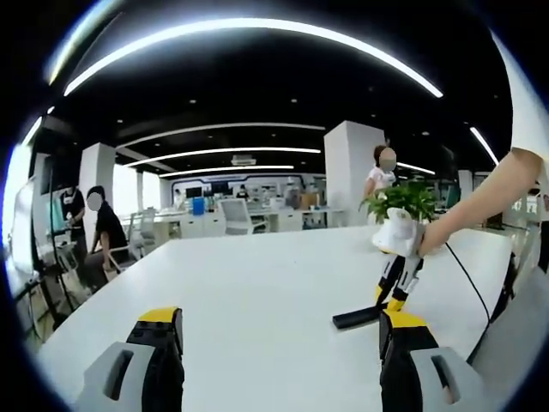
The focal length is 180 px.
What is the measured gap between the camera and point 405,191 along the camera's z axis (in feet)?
2.156

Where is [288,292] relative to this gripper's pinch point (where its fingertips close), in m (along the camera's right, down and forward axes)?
(0.016, 0.127, 0.299)

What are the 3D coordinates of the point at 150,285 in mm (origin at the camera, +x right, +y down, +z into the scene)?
(-392, 193, 406)

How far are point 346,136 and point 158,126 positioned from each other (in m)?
3.400

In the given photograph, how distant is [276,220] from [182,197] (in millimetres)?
2679

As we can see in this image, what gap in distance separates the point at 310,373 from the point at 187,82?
270.9 centimetres

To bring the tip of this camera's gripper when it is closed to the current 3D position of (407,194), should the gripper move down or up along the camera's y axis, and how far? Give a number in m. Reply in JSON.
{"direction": "up", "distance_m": 0.161}

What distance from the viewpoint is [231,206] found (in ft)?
7.050

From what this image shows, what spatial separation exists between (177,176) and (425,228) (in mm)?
5251

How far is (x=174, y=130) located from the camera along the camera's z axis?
2.641 meters

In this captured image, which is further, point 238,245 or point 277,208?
point 277,208

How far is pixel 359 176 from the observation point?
9.662 ft

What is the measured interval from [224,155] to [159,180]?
6.578ft

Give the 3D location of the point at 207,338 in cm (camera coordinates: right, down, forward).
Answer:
(-13.2, 20.5, 24.6)

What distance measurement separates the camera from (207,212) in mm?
3095

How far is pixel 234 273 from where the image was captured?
540 mm

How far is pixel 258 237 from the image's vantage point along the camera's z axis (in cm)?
103.6

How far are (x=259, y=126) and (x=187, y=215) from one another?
217.8 cm

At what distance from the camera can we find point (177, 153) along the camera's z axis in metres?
3.841

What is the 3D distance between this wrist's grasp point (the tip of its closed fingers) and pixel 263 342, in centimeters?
20.0

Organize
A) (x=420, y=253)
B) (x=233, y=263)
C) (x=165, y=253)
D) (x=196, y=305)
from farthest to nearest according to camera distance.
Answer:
(x=165, y=253), (x=233, y=263), (x=196, y=305), (x=420, y=253)

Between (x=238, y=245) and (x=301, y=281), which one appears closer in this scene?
(x=301, y=281)

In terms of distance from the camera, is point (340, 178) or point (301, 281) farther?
point (340, 178)

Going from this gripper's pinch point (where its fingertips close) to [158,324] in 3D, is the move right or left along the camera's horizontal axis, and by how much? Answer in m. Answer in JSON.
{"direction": "left", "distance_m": 0.065}

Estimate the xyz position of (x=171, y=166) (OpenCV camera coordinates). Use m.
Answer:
(-3.107, -1.498, 4.176)

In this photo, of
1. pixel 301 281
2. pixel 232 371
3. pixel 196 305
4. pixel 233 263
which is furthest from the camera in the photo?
pixel 233 263

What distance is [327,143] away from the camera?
3556 mm
